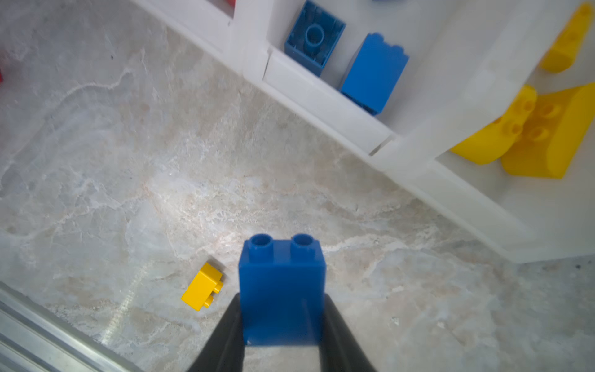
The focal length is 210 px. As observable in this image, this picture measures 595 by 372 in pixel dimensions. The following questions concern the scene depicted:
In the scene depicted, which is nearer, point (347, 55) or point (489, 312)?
point (347, 55)

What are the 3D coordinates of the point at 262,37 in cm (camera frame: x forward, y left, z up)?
(12.0, 1.2, 8.0)

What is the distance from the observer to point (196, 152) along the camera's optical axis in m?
0.183

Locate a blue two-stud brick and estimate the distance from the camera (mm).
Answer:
[281, 283], 75 mm

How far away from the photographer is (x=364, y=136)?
0.139 m

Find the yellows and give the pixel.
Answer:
[531,135]

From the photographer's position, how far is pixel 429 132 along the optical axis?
11.6cm

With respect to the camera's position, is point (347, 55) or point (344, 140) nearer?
point (344, 140)

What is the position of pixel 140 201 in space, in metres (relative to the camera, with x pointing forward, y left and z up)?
(0.190, 0.130, -0.012)

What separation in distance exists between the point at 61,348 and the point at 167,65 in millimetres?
281

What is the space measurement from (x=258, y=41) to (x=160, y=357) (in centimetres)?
27.6

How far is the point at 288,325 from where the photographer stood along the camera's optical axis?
0.080m

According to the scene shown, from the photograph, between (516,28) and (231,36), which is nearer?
(516,28)

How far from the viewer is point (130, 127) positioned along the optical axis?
0.182 metres

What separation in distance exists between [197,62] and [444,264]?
273 mm

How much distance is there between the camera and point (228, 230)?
191 millimetres

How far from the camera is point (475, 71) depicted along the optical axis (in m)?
0.096

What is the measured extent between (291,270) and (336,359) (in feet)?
0.091

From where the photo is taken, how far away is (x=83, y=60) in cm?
17.7
